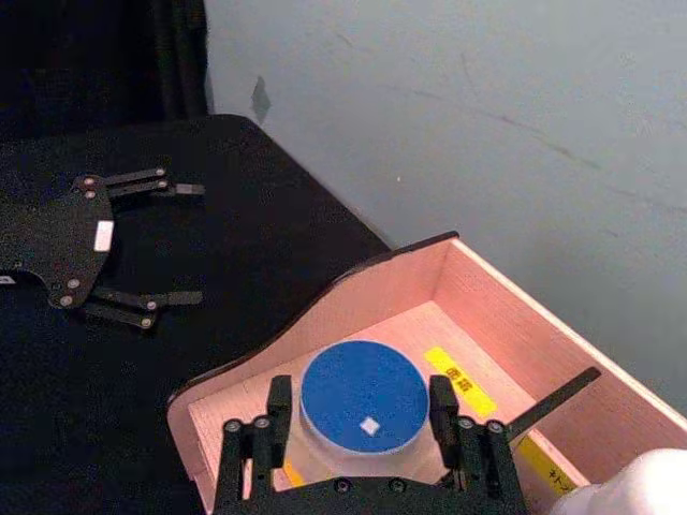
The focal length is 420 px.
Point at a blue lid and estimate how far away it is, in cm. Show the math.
Location: (363, 394)
Endpoints: (301, 397), (427, 397)
Size in pixels = 427 - 301 = 126 px
Actual size ≈ 4.7 cm
Distance from the camera = focal length · actual size / size in pixels = 420 · 4.7 / 126 = 15.7 cm
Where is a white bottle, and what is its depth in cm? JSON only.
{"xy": [649, 487], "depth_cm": 10.0}
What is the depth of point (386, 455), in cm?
14.7
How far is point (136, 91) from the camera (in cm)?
80.0
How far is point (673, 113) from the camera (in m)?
0.23
